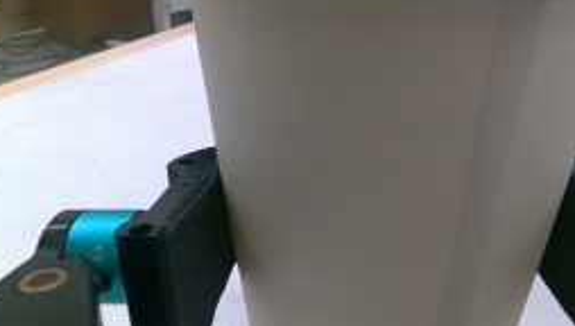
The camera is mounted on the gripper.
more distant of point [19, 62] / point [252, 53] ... point [19, 62]
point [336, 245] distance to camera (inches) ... 2.7
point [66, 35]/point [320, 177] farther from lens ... point [66, 35]
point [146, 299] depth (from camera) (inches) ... 2.9
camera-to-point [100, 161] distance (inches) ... 13.7
